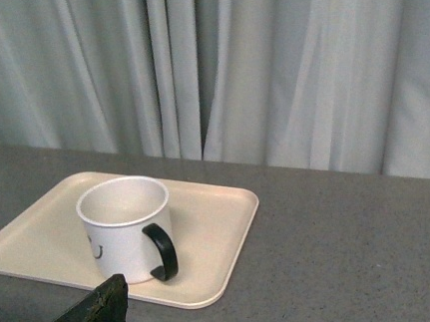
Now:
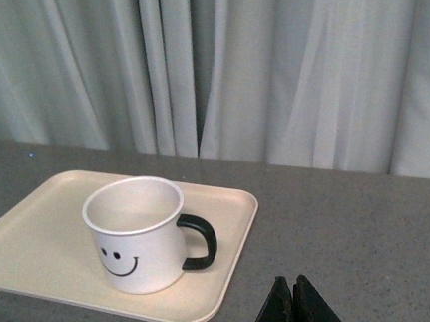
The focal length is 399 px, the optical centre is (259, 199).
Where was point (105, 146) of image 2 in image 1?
[114, 150]
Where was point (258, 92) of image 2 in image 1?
[259, 98]
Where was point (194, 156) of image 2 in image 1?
[198, 158]
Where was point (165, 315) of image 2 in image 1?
[174, 298]
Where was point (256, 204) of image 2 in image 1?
[257, 201]
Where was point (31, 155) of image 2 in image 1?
[45, 158]
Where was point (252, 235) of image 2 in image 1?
[254, 229]
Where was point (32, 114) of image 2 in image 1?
[45, 120]
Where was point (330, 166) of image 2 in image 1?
[326, 167]
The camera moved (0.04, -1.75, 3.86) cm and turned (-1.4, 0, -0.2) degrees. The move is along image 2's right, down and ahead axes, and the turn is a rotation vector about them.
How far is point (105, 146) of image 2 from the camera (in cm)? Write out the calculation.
In image 1: (114, 150)
Lens distortion: small
With the camera's turn undone = (114, 150) rotated by (1.4, 0, 0.2) degrees = (114, 140)
Parallax in x = 114 - 105 = 9 px, too small to triangulate
Depth ~ 68.0 cm
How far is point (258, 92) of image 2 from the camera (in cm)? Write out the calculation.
In image 1: (259, 98)
Lens distortion: small
With the camera's turn undone = (259, 98) rotated by (1.4, 0, 0.2) degrees = (259, 88)
Parallax in y = 88 - 92 = -4 px, too small to triangulate
Depth ~ 57.1 cm
